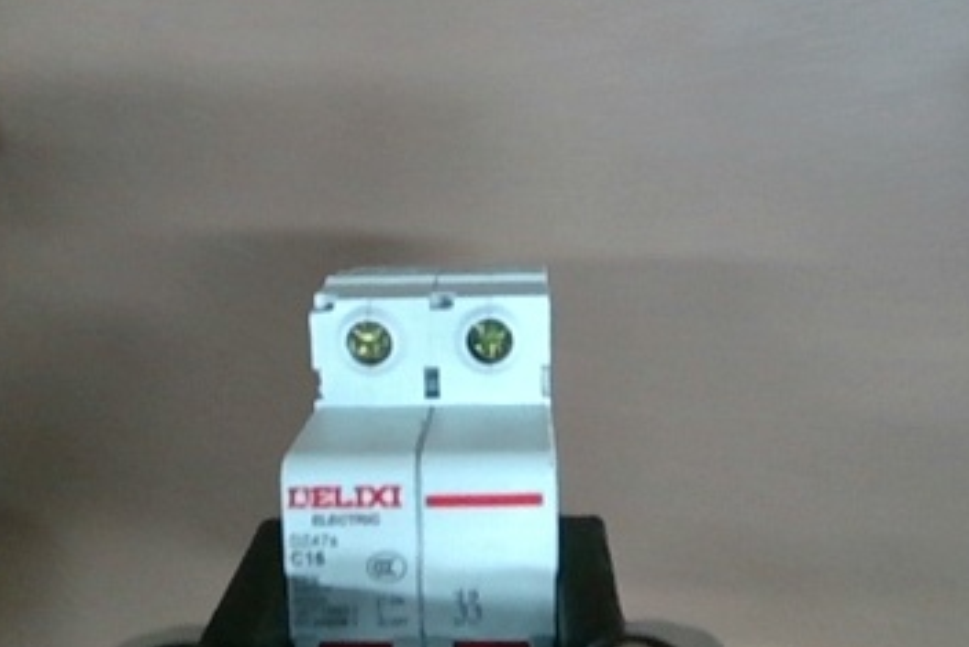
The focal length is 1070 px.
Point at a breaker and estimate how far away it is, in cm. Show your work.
Location: (422, 483)
Edge pixels: (284, 538), (557, 538)
Apparent span = 557 - 284 = 273 px
True span ≈ 3.5 cm
Distance = focal length * true span / apparent span = 1070 * 3.5 / 273 = 13.7 cm
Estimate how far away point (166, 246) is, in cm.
25.8
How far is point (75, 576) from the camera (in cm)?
26.7
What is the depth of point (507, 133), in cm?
25.4
